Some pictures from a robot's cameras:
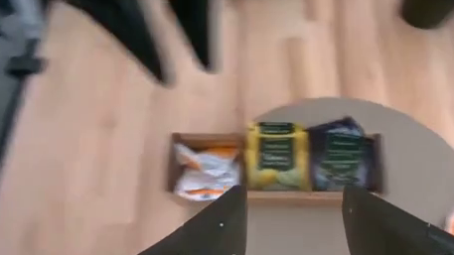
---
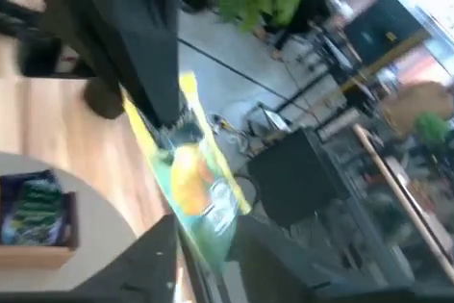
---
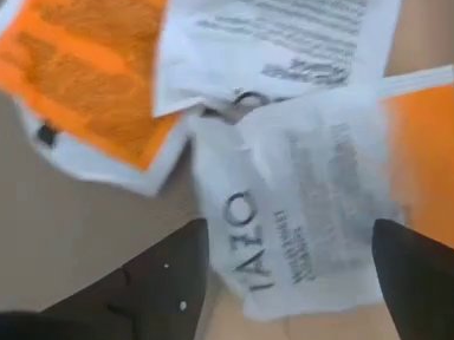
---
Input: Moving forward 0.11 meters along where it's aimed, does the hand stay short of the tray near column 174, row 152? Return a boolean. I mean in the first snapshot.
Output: True
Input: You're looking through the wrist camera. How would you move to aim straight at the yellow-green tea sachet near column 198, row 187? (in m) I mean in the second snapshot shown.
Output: 0.004 to the left / 0.008 up
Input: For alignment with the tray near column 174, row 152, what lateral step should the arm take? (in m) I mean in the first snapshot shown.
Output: 0.118 to the left
